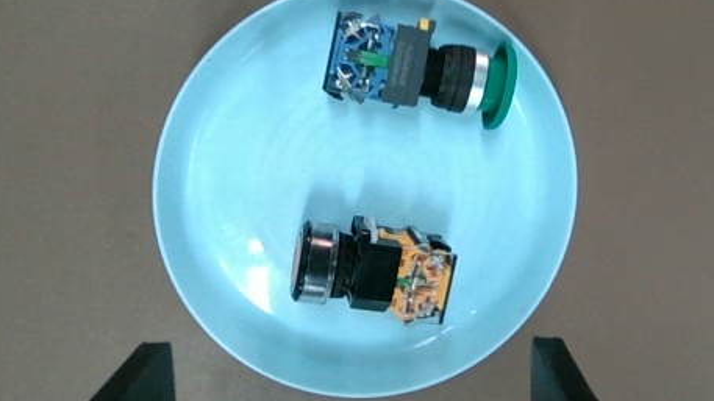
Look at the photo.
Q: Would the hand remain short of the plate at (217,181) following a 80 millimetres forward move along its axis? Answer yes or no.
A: yes
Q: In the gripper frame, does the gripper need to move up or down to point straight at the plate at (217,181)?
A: up
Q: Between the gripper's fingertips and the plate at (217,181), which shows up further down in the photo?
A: the gripper's fingertips
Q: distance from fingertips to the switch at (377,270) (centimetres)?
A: 8.7 centimetres
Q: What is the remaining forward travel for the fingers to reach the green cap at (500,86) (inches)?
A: 3.9 inches
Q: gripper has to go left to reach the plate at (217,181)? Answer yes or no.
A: yes
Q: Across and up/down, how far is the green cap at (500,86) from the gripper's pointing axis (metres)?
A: right: 0.055 metres, up: 0.070 metres
